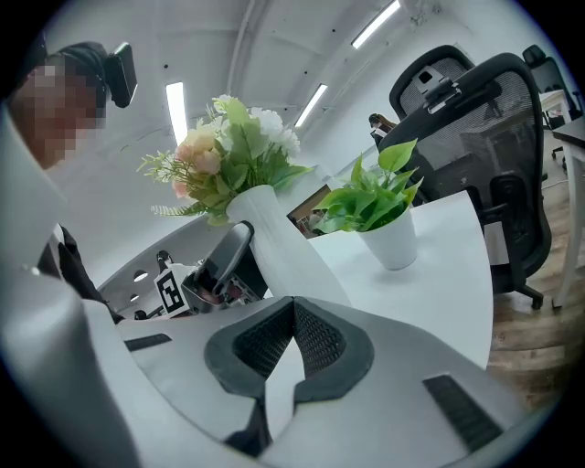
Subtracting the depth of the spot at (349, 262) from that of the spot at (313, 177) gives 465.9 cm.
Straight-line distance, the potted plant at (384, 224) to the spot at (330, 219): 10.1 cm.
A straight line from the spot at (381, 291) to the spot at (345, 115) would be 462.1 cm long.
